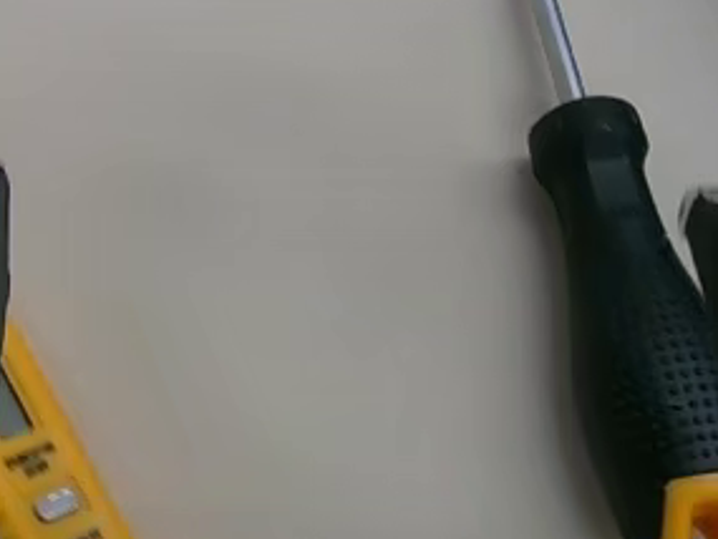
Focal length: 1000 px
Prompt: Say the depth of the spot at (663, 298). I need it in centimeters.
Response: 17.4 centimetres.

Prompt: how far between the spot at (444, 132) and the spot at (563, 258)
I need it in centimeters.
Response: 3.6 centimetres.

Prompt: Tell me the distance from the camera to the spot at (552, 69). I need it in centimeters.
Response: 20.8 centimetres.

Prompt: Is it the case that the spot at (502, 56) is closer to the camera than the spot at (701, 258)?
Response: No.

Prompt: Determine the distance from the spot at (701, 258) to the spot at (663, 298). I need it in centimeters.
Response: 7.7 centimetres.

